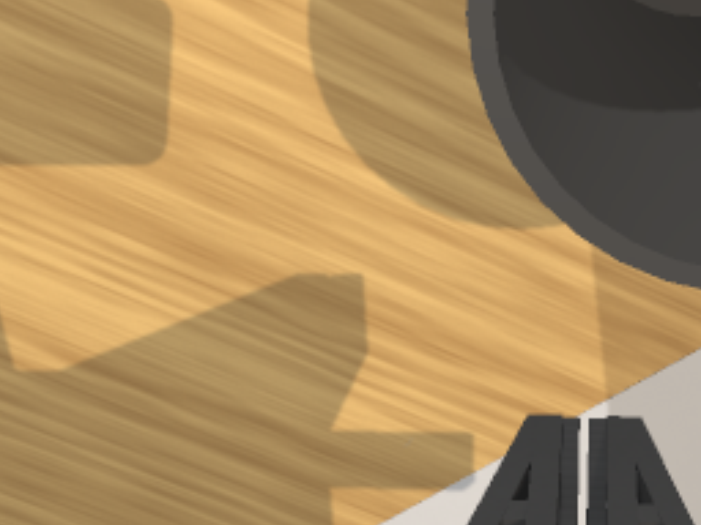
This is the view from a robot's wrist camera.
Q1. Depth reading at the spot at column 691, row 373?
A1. 25.8 centimetres

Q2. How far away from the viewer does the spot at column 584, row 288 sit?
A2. 25.3 centimetres

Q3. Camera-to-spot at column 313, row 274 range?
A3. 25.9 centimetres

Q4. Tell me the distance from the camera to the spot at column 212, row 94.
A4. 24.6 centimetres

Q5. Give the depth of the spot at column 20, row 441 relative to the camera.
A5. 28.2 centimetres

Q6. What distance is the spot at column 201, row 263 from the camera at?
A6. 26.1 centimetres

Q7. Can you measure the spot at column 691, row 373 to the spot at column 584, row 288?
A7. 2.8 centimetres

